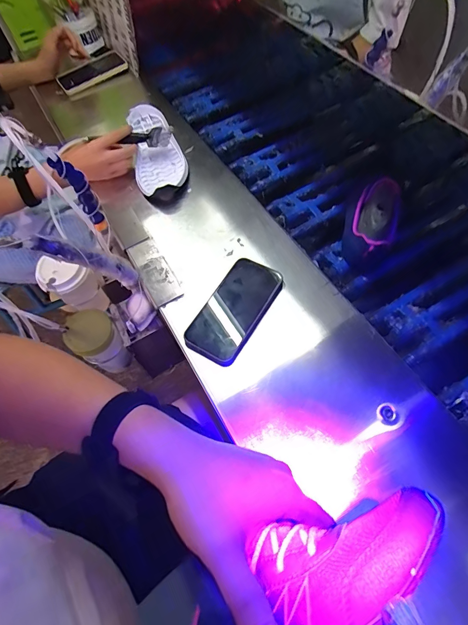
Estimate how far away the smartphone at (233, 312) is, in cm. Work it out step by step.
Edges: (264, 265), (203, 356)
Physical size parallel to the image plane: about 15.8 cm
Size in pixels = sqrt((264 - 203)^2 + (356 - 265)^2) = 110 px
Focal length: about 350 px
Distance from the camera = focal length * physical size / size in pixels = 350 * 15.8 / 110 = 50.3 cm
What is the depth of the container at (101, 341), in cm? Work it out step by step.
Edges: (76, 312), (115, 373)
Physical size parallel to the image plane: about 12.2 cm
Size in pixels = sqrt((115 - 76)^2 + (373 - 312)^2) = 72 px
Distance from the camera = focal length * physical size / size in pixels = 350 * 12.2 / 72 = 59.3 cm
